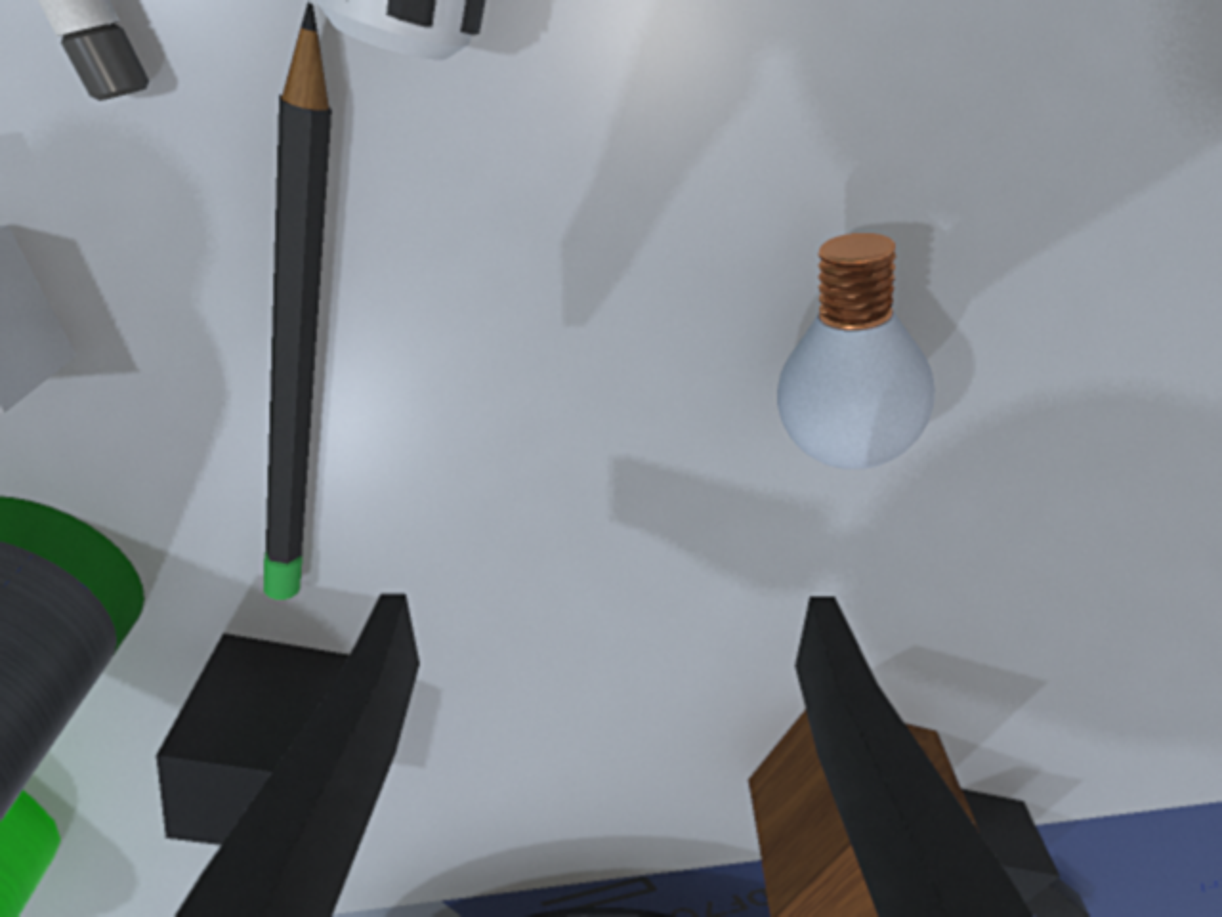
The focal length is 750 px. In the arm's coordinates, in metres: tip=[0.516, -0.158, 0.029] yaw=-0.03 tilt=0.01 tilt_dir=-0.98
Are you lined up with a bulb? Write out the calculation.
Bulb: pixel (856, 363)
Spot straight below the gripper: (607, 441)
Offset right in the image ≈ 0.046 m
Offset up in the image ≈ 0.035 m
Image right, in the arm's axes = (cos(yaw), sin(yaw)) = (cos(-0.03), sin(-0.03)) = (1.000, -0.030)
Image up, in the arm's axes = (-sin(yaw), cos(yaw)) = (0.030, 1.000)
Move = offset right * image right + offset up * image up = 0.046 * (1.000, -0.030) + 0.035 * (0.030, 1.000) = (0.047, 0.034) m
New position = tip + move = (0.516, -0.158) + (0.047, 0.034) = (0.563, -0.124) m
Length of the move = sqrt(0.047^2 + 0.034^2) = 0.058 m
Lined up (within 0.02 m)? 0.058 >= 0.02, so no
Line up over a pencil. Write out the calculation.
Pencil: pixel (294, 304)
Spot straight below the gripper: (607, 441)
Offset right in the image ≈ -0.063 m
Offset up in the image ≈ 0.039 m
Image right, in the arm's axes = (cos(yaw), sin(yaw)) = (cos(-0.03), sin(-0.03)) = (1.000, -0.030)
Image up, in the arm's axes = (-sin(yaw), cos(yaw)) = (0.030, 1.000)
Move = offset right * image right + offset up * image up = -0.063 * (1.000, -0.030) + 0.039 * (0.030, 1.000) = (-0.062, 0.041) m
New position = tip + move = (0.516, -0.158) + (-0.062, 0.041) = (0.454, -0.117) m
Length of the move = sqrt((-0.062)^2 + 0.041^2) = 0.074 m
Lined up to begin with (within 0.02 m)? 0.074 >= 0.02, so no
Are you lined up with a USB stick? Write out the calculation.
USB stick: pixel (1058, 902)
Spot straight below the gripper: (607, 441)
Offset right in the image ≈ 0.177 m
Offset up in the image ≈ -0.207 m
Image right, in the arm's axes = (cos(yaw), sin(yaw)) = (cos(-0.03), sin(-0.03)) = (1.000, -0.030)
Image up, in the arm's axes = (-sin(yaw), cos(yaw)) = (0.030, 1.000)
Move = offset right * image right + offset up * image up = 0.177 * (1.000, -0.030) + (-0.207) * (0.030, 1.000) = (0.171, -0.212) m
New position = tip + move = (0.516, -0.158) + (0.171, -0.212) = (0.687, -0.370) m
Length of the move = sqrt(0.171^2 + (-0.212)^2) = 0.272 m
Lined up (within 0.02 m)? 0.272 >= 0.02, so no
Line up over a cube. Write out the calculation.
Cube: pixel (237, 730)
Spot straight below the gripper: (607, 441)
Offset right in the image ≈ -0.096 m
Offset up in the image ≈ -0.071 m
Image right, in the arm's axes = (cos(yaw), sin(yaw)) = (cos(-0.03), sin(-0.03)) = (1.000, -0.030)
Image up, in the arm's axes = (-sin(yaw), cos(yaw)) = (0.030, 1.000)
Move = offset right * image right + offset up * image up = -0.096 * (1.000, -0.030) + (-0.071) * (0.030, 1.000) = (-0.098, -0.068) m
New position = tip + move = (0.516, -0.158) + (-0.098, -0.068) = (0.418, -0.226) m
Length of the move = sqrt((-0.098)^2 + (-0.068)^2) = 0.119 m
Lined up to begin with (within 0.02 m)? 0.119 >= 0.02, so no
